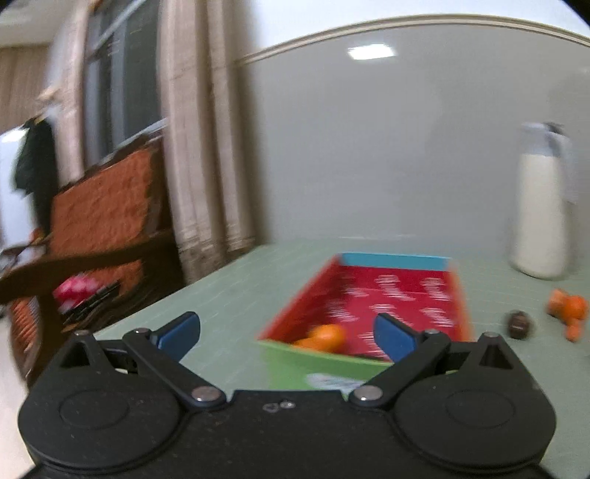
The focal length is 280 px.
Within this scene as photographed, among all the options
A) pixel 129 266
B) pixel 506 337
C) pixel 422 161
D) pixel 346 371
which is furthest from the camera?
pixel 129 266

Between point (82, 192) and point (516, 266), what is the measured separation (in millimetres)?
1670

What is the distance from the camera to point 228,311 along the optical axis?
0.384 m

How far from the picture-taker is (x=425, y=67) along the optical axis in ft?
1.463

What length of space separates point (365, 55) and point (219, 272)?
59.0 centimetres

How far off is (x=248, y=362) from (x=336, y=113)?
1.819ft

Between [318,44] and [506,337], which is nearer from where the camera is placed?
[506,337]

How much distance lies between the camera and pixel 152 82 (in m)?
1.002

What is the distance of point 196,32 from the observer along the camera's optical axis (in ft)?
1.790

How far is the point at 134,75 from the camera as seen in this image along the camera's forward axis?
3.453ft

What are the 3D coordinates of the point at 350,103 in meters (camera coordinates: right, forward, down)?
(0.139, 0.556, -0.335)

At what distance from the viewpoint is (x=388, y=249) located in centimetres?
60.7

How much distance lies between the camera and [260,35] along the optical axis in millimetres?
620

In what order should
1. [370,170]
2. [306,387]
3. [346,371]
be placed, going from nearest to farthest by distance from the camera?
[346,371], [306,387], [370,170]

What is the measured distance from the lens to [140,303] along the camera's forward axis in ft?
2.289

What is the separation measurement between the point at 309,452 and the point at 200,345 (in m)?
0.293

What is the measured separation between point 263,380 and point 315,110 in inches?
23.21

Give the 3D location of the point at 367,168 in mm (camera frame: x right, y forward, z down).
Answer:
(175, 582, -182)

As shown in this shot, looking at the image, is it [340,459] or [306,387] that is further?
[306,387]

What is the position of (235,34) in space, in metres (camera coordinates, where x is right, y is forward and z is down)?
(-0.171, 0.654, -0.676)

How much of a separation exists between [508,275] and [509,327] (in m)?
0.190

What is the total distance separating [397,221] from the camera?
58.1 cm

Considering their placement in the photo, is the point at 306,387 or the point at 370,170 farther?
the point at 370,170
